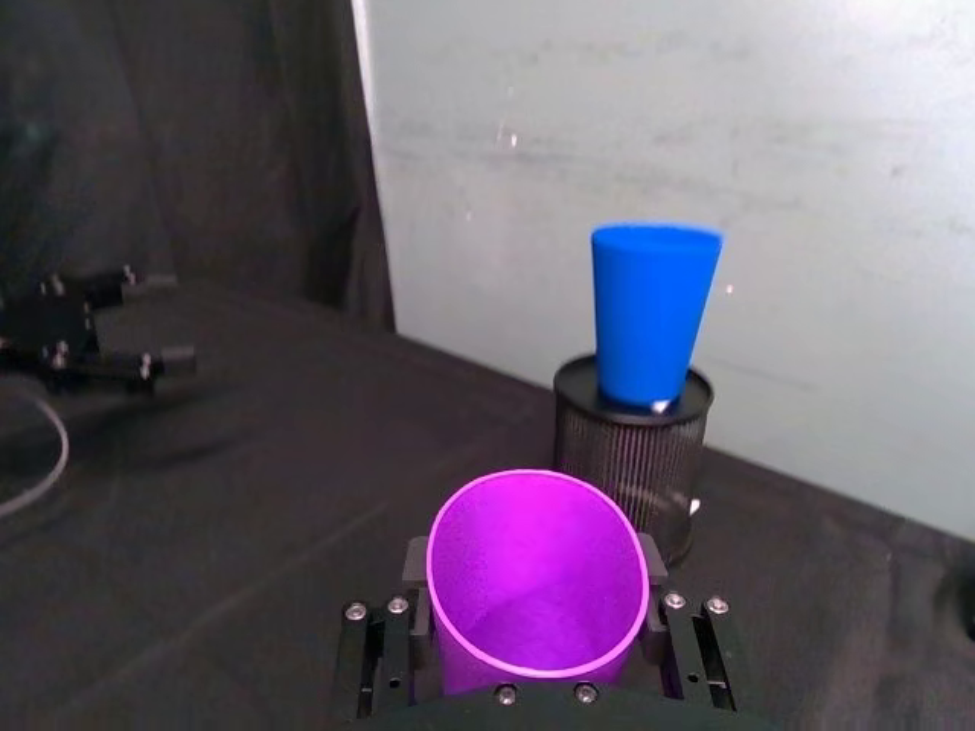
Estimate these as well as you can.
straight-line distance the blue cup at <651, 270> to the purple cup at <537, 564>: 6.0 inches
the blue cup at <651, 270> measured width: 2.0 inches
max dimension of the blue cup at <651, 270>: 3.7 inches
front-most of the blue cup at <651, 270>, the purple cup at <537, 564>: the purple cup
